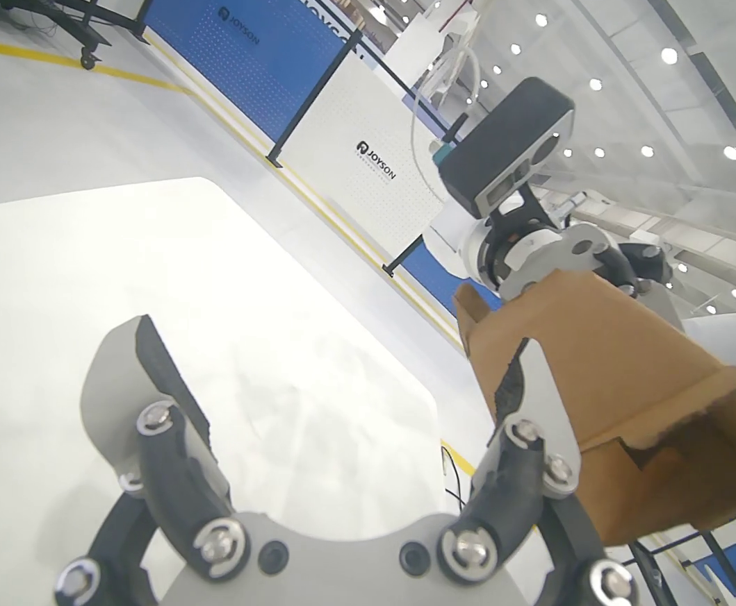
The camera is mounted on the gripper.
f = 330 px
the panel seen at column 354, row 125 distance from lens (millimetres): 2778
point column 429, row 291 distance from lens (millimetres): 3387
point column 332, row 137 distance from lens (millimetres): 2852
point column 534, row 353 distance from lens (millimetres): 112
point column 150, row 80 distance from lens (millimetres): 2284
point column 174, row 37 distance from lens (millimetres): 2681
